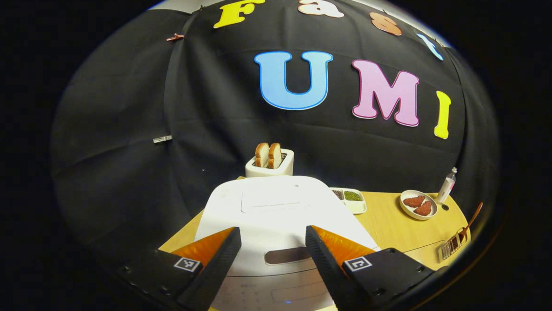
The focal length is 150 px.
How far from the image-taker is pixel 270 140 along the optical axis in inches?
25.64

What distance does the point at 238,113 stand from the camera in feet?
2.068

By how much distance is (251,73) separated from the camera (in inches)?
22.14

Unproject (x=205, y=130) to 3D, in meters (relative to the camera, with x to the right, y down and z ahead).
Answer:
(-0.346, -0.141, 0.679)

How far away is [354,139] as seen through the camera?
556 mm

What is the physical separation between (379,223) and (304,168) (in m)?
0.413

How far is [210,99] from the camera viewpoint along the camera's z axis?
61.8cm

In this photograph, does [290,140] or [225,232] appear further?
[290,140]

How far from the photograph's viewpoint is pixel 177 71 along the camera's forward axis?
565 mm

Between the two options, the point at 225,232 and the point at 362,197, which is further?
the point at 362,197

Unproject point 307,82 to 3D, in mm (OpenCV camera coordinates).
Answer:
(130, -338, 537)

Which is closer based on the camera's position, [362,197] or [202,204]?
[362,197]

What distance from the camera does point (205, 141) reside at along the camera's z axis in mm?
696

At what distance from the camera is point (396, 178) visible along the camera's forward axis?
0.560 meters

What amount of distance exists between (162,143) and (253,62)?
0.636 metres

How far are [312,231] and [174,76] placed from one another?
927 millimetres

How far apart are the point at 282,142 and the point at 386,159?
48.8 centimetres

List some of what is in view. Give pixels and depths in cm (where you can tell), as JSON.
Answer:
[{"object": "dark oblong lid button", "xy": [287, 256]}, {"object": "white rice cooker", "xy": [278, 213]}, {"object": "toaster", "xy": [269, 172], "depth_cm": 42.6}]
